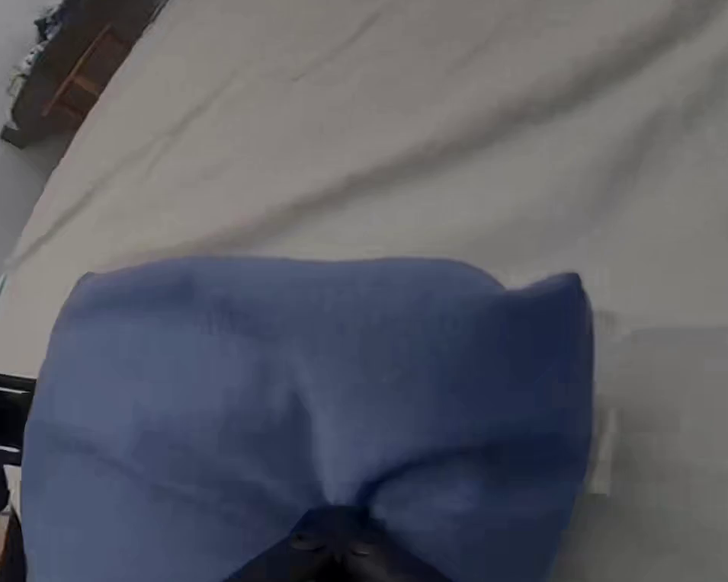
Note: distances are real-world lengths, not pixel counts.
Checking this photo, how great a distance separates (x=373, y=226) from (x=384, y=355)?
0.251ft

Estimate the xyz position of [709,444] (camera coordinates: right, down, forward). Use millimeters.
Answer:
(81, 33, 75)

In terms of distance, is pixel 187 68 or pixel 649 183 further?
pixel 187 68

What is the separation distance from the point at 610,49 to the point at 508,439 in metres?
0.152

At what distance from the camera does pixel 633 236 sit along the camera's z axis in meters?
0.109

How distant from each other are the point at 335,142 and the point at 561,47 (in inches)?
4.42

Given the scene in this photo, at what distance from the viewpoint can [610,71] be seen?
0.439 feet

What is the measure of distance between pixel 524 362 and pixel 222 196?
21.1cm

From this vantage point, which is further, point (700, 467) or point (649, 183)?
point (649, 183)

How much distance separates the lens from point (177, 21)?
70.2 centimetres

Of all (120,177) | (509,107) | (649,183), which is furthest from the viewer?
(120,177)

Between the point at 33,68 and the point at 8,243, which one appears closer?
the point at 33,68

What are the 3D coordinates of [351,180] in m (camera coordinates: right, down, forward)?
(-0.005, -0.048, 0.183)

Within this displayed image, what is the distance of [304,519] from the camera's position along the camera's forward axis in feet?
0.311

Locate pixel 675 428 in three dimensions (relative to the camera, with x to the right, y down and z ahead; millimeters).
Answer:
(74, 30, 82)

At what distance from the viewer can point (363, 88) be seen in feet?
0.700

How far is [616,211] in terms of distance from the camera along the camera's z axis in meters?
0.115

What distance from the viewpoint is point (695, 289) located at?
0.094 metres

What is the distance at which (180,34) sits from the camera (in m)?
0.604

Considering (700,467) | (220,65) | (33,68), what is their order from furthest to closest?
1. (33,68)
2. (220,65)
3. (700,467)

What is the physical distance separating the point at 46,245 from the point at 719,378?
2.431 ft

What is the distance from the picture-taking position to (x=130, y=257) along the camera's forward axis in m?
0.299

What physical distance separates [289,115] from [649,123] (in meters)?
0.193
